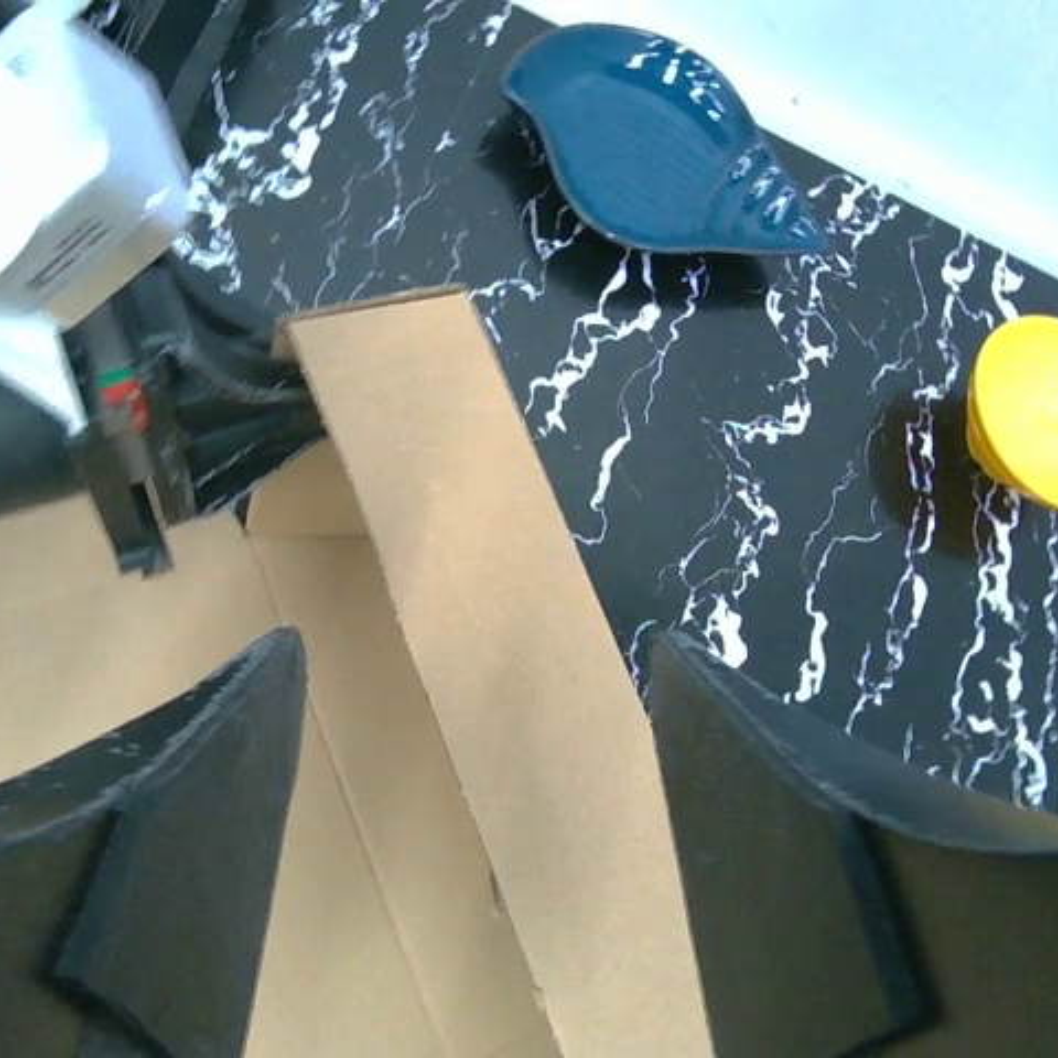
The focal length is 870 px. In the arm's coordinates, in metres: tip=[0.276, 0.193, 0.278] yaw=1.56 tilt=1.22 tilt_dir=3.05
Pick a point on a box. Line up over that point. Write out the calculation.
Box: at (444, 688)
Where the gripper would land: (359, 773)
Gap right in the image ≈ 0.009 m
Gap up in the image ≈ 0.008 m
Image right, in the arm's axes = (cos(yaw), sin(yaw)) = (cos(1.56), sin(1.56)) = (0.011, 1.000)
Image up, in the arm's axes = (-sin(yaw), cos(yaw)) = (-1.000, 0.011)
Move = gap right * image right + gap up * image up = 0.009 * (0.011, 1.000) + 0.008 * (-1.000, 0.011) = (-0.008, 0.009) m
New position = tip + move = (0.276, 0.193) + (-0.008, 0.009) = (0.268, 0.202) m
Length of the move = sqrt((-0.008)^2 + 0.009^2) = 0.012 m
Lined up before the move (within 0.02 m)? 0.012 < 0.02, so yes
